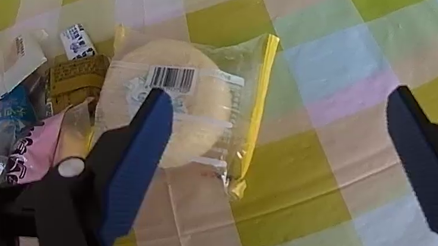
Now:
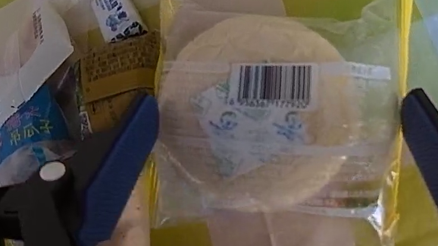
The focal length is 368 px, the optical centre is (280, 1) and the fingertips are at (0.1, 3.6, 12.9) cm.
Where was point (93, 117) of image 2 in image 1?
[55, 106]
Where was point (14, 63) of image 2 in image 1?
out of view
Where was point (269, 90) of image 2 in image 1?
[169, 81]
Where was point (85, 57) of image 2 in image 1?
[54, 66]
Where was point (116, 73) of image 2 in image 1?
[75, 76]
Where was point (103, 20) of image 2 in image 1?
[68, 45]
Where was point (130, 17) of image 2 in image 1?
[87, 45]
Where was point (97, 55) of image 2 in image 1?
[62, 65]
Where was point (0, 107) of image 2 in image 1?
out of view
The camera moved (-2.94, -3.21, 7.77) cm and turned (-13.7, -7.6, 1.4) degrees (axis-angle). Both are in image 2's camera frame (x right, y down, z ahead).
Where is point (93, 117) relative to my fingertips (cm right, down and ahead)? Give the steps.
Same point in image 1: (55, 106)
Lens distortion: too large to triangulate
Estimated depth: about 14.3 cm
Right of the camera: about -8.4 cm
Down from the camera: about 5.2 cm
From the fingertips = (right, down, depth) - fingertips = (-8.4, 5.2, 14.3) - (0.1, 3.6, 12.9) = (-8.5, 1.6, 1.4) cm
Between the fingers? no
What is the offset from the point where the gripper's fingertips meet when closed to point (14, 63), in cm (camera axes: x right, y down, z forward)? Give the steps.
Same point in image 1: out of view, so can't triangulate
Estimated depth: about 15.4 cm
Right of the camera: about -14.0 cm
Down from the camera: about 3.3 cm
From the fingertips = (right, down, depth) - fingertips = (-14.0, 3.3, 15.4) - (0.1, 3.6, 12.9) = (-14.1, -0.3, 2.5) cm
Between the fingers? no
